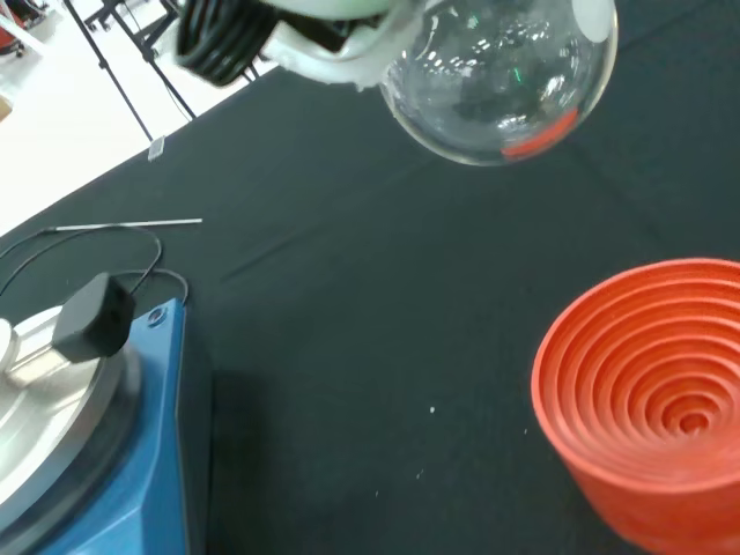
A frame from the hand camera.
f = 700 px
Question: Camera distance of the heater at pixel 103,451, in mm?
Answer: 324 mm

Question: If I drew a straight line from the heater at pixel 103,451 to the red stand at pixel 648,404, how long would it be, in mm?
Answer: 235 mm

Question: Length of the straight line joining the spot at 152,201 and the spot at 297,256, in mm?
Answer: 262 mm

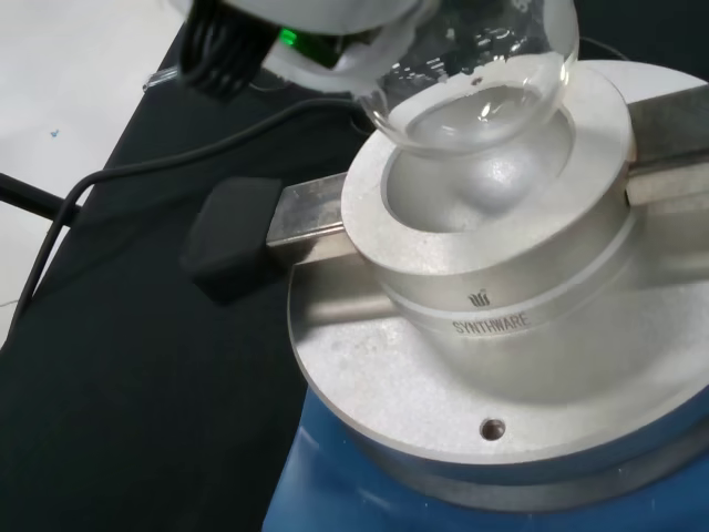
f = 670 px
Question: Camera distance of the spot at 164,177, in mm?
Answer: 497 mm

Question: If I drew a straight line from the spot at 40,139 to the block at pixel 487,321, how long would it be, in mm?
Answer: 2797 mm

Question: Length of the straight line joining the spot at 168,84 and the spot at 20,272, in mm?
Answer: 1766 mm

